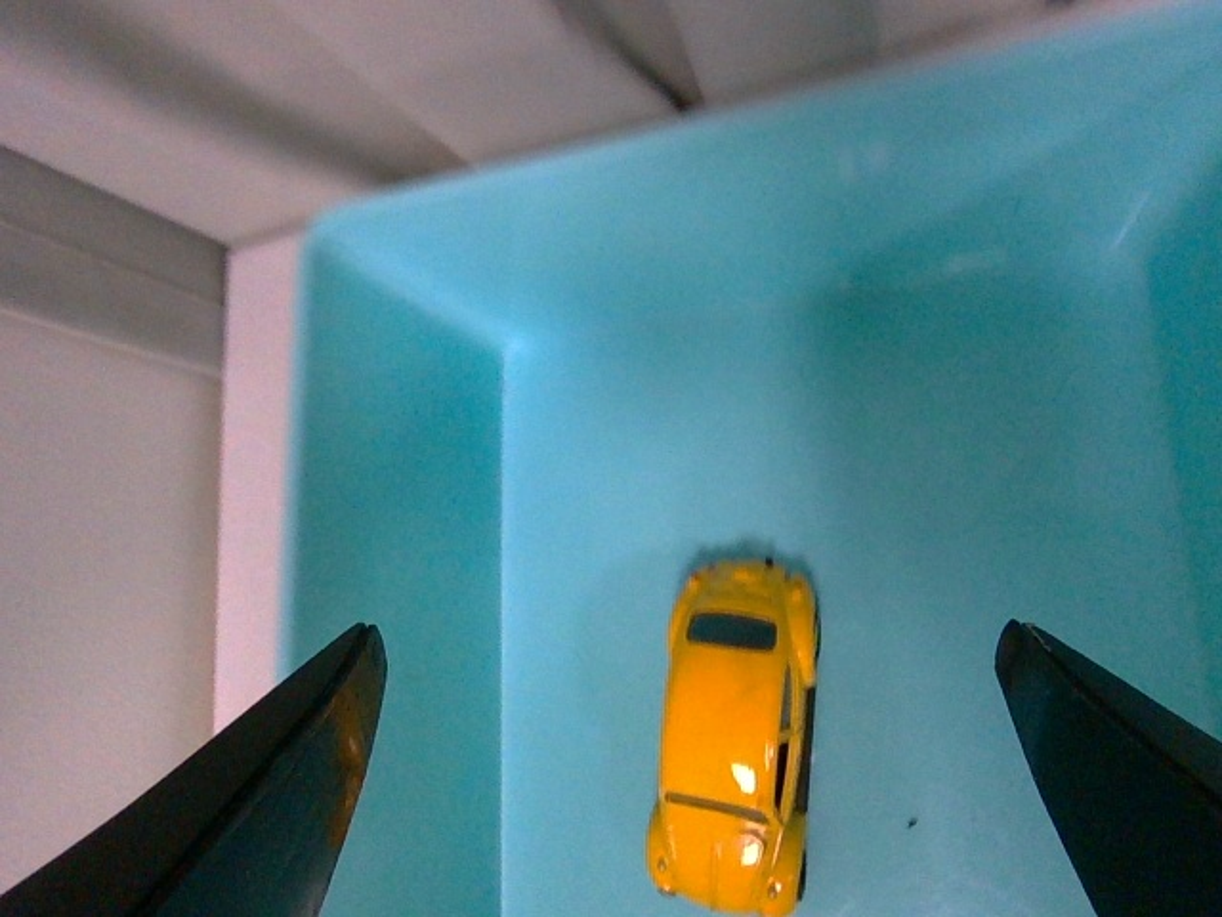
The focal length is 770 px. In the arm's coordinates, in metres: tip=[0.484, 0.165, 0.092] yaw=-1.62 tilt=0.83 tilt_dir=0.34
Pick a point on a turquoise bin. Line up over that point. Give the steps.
Turquoise bin: at (881, 329)
Going straight down, the gripper lands at: (805, 642)
Error right in the picture ~ 0.026 m
Error up in the picture ~ 0.102 m
Picture right, in the arm's axes = (cos(yaw), sin(yaw)) = (cos(-1.62), sin(-1.62)) = (-0.049, -0.999)
Picture up, in the arm's axes = (-sin(yaw), cos(yaw)) = (0.999, -0.049)
Move = error right * picture right + error up * picture up = 0.026 * (-0.049, -0.999) + 0.102 * (0.999, -0.049) = (0.101, -0.031) m
Target = tip + move = (0.484, 0.165) + (0.101, -0.031) = (0.585, 0.134) m
Distance to move = sqrt(0.101**2 + (-0.031)**2) = 0.106 m
Lined up before the move (within 0.02 m)? 0.106 >= 0.02, so no
